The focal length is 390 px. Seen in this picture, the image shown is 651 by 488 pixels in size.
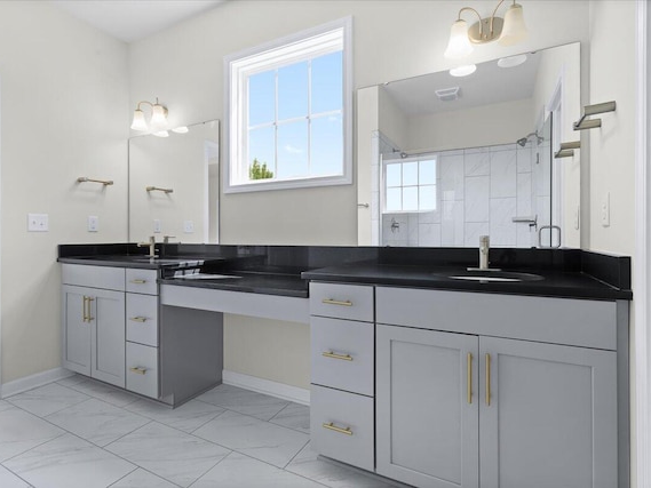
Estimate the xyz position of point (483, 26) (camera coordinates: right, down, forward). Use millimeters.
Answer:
(741, -1022, 1836)

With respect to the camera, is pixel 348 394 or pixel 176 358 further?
pixel 176 358

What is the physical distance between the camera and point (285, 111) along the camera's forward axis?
255 centimetres

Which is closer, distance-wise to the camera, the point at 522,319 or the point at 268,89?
the point at 522,319

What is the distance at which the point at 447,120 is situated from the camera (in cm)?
194

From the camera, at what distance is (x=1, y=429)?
1.95 metres

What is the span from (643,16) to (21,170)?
3.15 m

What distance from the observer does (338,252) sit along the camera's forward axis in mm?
2216

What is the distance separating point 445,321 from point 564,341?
0.34m

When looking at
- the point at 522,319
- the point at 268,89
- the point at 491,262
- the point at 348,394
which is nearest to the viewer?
the point at 522,319

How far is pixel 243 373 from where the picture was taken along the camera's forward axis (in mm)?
2554

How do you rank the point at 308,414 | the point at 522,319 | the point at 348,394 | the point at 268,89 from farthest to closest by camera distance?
the point at 268,89 > the point at 308,414 > the point at 348,394 > the point at 522,319

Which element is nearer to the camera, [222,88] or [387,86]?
[387,86]

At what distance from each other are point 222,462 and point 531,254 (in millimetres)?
1671

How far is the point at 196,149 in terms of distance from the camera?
9.04 feet

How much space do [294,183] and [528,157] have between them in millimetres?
1273

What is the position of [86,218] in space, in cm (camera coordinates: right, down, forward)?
(-180, -19, 285)

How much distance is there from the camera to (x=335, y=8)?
88.5 inches

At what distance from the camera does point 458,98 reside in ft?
6.24

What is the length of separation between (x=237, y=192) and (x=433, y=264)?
1.38 m

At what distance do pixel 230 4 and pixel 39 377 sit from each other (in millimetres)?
2836

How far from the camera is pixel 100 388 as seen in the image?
2505mm

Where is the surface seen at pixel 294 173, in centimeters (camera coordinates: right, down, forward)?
(-20, -46, 249)
